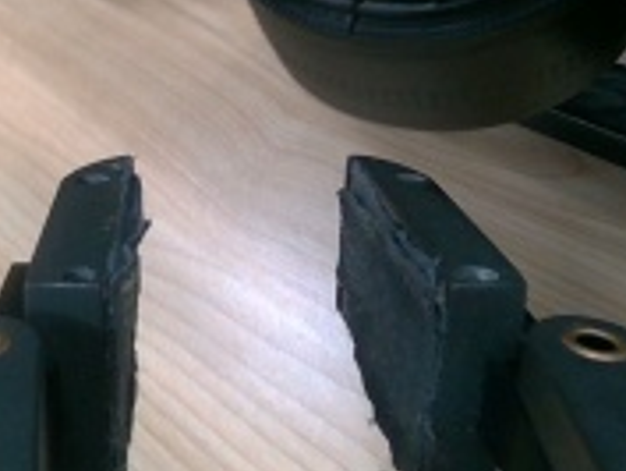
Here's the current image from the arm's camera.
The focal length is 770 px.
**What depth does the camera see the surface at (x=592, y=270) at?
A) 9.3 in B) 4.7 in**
A) 9.3 in

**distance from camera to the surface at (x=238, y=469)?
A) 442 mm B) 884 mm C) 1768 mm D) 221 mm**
D) 221 mm

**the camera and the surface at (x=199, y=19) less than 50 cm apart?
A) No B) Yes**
B) Yes

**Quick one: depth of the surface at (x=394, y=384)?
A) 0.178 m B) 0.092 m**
B) 0.092 m

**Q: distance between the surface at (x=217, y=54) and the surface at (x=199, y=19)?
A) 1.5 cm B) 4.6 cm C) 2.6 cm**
C) 2.6 cm

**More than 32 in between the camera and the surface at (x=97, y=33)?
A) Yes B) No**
B) No

